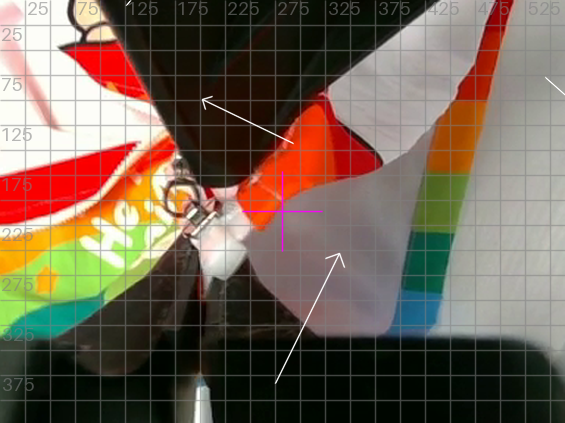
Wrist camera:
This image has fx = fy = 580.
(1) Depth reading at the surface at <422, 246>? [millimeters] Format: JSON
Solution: {"result_mm": 317}
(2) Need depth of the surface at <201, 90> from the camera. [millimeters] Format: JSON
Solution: {"result_mm": 100}
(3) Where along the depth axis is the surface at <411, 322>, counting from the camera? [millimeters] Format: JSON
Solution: {"result_mm": 317}
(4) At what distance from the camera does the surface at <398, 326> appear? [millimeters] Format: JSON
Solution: {"result_mm": 318}
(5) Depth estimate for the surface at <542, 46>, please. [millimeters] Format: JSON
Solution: {"result_mm": 309}
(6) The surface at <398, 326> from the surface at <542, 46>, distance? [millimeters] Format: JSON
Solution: {"result_mm": 166}
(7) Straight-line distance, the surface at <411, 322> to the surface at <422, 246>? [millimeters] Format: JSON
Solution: {"result_mm": 41}
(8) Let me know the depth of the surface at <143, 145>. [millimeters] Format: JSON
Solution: {"result_mm": 319}
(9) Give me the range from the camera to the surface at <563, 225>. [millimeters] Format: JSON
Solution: {"result_mm": 309}
